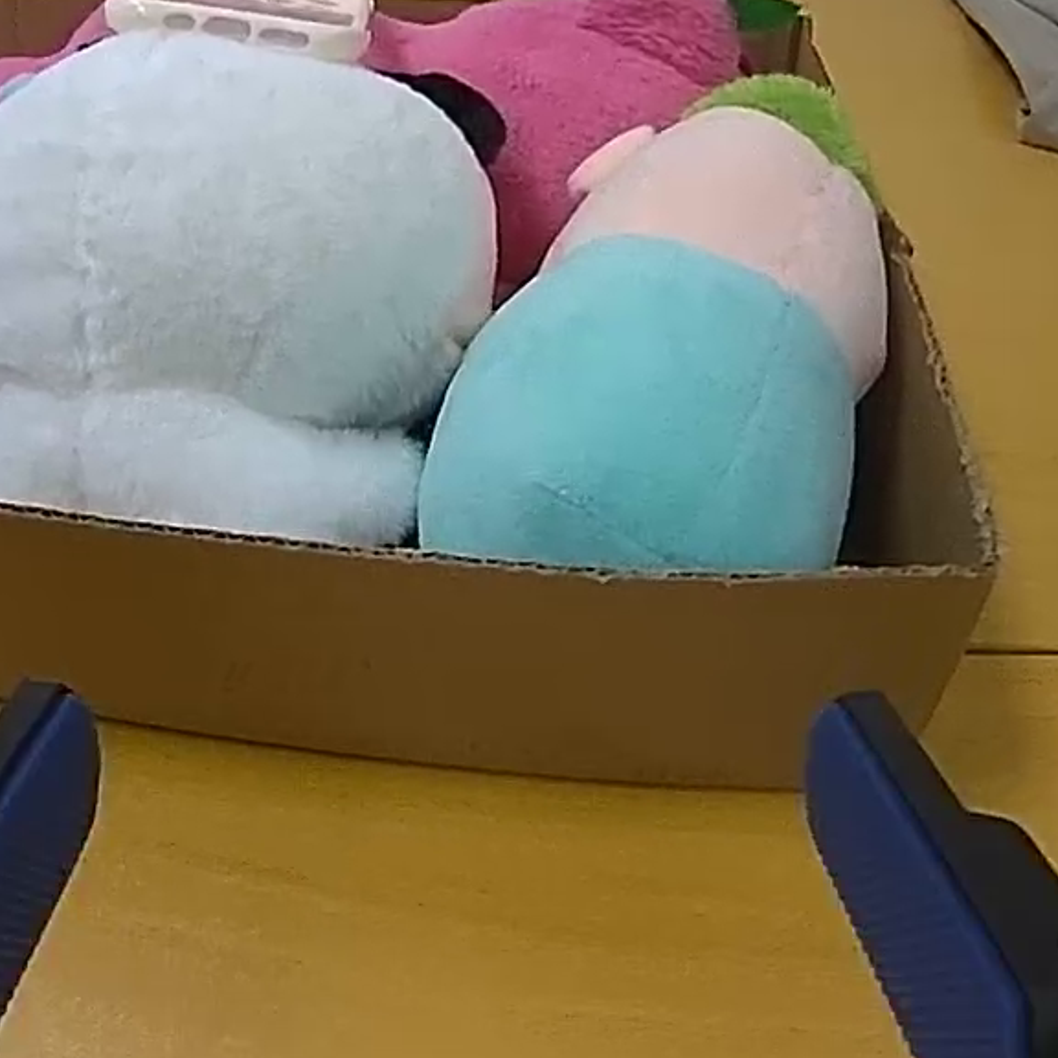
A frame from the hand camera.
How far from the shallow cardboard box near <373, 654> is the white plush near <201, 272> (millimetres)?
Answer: 92 mm.
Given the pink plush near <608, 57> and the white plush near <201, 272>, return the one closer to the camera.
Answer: The white plush.
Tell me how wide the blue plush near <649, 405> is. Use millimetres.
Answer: 91 mm.
